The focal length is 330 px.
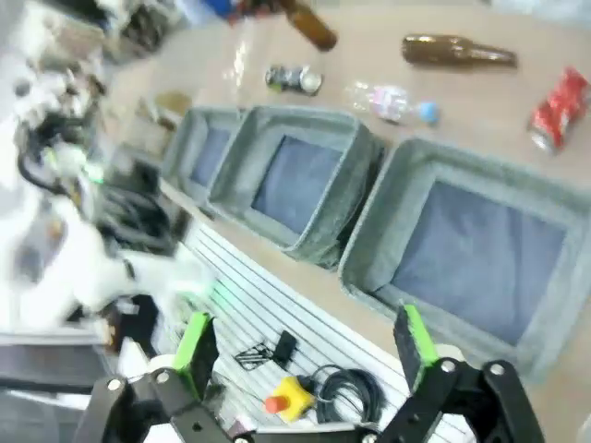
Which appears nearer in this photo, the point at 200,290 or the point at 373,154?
the point at 373,154

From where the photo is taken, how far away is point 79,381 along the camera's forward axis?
272.4 centimetres

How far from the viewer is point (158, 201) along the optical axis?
8.391ft

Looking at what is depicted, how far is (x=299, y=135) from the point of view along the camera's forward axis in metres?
0.639

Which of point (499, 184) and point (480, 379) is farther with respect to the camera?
point (499, 184)

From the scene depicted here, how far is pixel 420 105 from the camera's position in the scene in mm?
496

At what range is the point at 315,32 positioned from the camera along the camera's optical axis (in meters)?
0.609

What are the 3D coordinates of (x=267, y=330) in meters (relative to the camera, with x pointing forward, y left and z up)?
(0.789, 0.070, -0.251)

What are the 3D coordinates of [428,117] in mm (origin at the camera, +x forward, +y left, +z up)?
(453, -197, 163)

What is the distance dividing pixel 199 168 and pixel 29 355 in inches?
131.15

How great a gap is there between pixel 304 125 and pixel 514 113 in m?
0.371

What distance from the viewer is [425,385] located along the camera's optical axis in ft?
0.276

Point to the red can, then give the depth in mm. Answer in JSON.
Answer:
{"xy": [559, 110], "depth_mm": 316}

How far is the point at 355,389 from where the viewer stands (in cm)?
58.4

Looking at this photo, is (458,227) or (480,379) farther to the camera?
(458,227)

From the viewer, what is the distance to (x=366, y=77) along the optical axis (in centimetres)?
57.9

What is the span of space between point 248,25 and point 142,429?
108.3 cm

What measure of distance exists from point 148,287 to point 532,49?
3.449 ft
